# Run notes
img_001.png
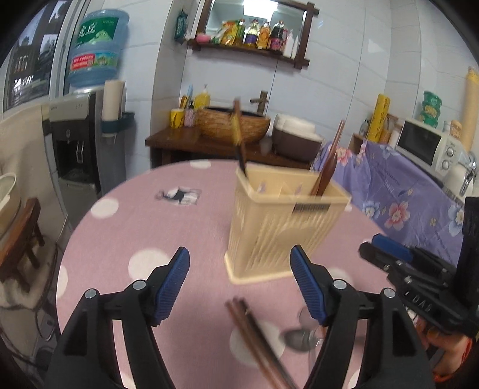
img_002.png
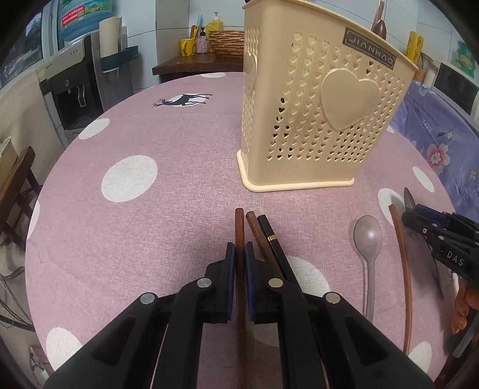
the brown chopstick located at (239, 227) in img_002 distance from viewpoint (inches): 5.6
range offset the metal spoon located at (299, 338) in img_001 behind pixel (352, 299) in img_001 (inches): 4.9
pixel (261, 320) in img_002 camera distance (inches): 2.5
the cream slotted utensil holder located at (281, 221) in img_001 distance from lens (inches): 7.5
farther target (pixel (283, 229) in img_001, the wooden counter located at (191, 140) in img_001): wooden counter located at (191, 140) in img_001
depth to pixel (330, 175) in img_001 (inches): 9.4
